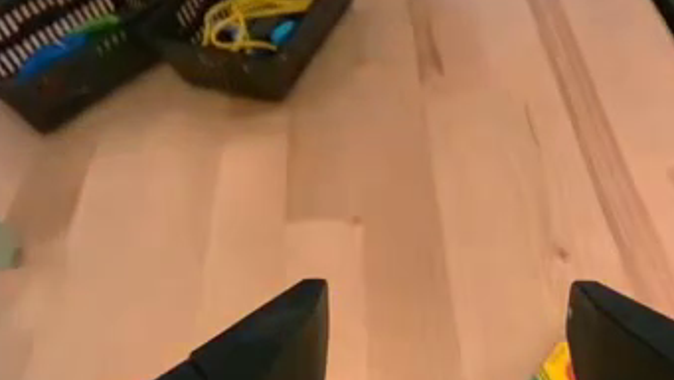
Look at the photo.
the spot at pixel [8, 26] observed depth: 0.52 metres
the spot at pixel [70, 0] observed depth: 0.55 metres
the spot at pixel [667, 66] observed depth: 0.43 metres
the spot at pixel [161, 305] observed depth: 0.37 metres
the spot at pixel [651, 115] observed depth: 0.40 metres
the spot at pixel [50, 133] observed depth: 0.49 metres
